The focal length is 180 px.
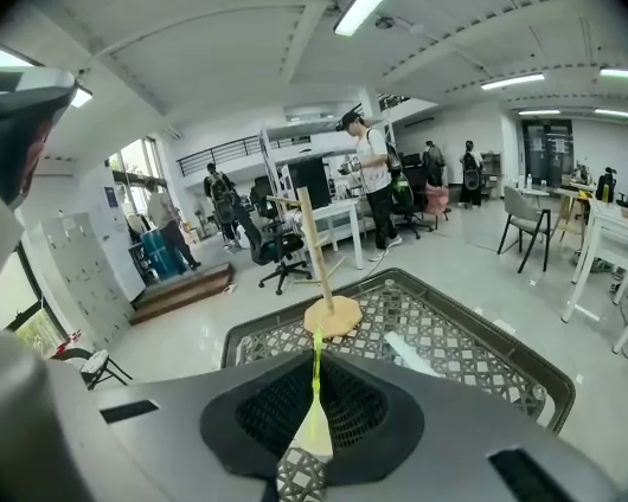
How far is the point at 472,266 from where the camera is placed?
1.44 metres

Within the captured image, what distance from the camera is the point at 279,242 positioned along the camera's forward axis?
1.76 metres

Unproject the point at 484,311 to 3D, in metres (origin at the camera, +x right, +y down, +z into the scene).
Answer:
(1.236, 0.423, 0.945)

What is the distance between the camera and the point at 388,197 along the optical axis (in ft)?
6.54

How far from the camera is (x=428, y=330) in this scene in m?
0.36

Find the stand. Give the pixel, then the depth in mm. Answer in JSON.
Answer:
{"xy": [328, 314], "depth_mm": 467}

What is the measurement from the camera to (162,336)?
156.4 centimetres

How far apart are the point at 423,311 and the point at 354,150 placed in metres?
2.81

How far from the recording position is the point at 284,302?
1.71 m

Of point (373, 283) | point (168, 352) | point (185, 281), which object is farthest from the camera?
point (185, 281)

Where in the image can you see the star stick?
(315, 396)

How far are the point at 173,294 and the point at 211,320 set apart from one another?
3.809ft

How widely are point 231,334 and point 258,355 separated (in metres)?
0.13

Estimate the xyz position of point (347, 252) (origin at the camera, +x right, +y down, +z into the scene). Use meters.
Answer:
(0.467, 0.022, 2.443)

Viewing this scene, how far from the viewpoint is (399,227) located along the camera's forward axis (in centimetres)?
286.1

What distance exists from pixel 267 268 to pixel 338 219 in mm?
1453

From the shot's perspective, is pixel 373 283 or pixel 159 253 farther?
pixel 159 253

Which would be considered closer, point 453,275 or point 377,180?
point 453,275

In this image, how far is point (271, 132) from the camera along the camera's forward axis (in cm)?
207.6
